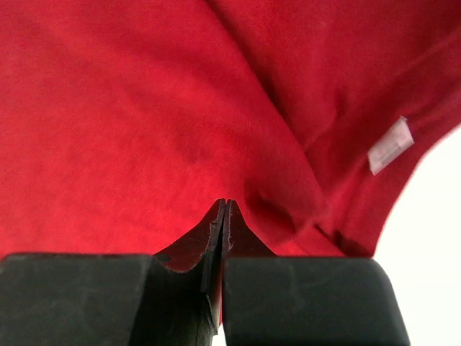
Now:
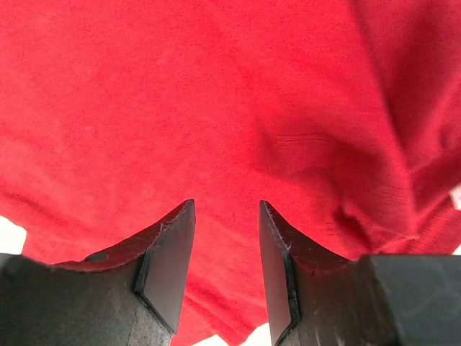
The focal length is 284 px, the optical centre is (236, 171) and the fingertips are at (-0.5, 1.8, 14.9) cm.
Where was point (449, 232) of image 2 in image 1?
[379, 196]
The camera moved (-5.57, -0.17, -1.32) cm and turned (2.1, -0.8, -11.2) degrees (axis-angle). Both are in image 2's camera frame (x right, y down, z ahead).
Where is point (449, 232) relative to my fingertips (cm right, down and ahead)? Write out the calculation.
Match in image 1: (379, 196)
Lens distortion: small
With the camera's turn undone = (379, 196) rotated by (-2.1, 0.8, 11.2) degrees = (376, 235)
Disparity in x = 376 − 449 = -73 px
Pixels from centre = 376 − 236 = 140 px
Depth = (focal length × move right − pixels from centre × move ahead) / disparity = (284 × (-5.57) − 140 × (-1.32)) / (-73) = (-1581.88 − (-184.8)) / (-73) = -1397.08 / (-73) = 19.1 cm
Right of the camera ≈ 14.5 cm
Down from the camera ≈ 4.2 cm
Offset = (right, down, depth) − fingertips = (14.5, 4.2, 19.1) − (-0.5, 1.8, 14.9) = (15.0, 2.4, 4.2) cm
Between the fingers? no
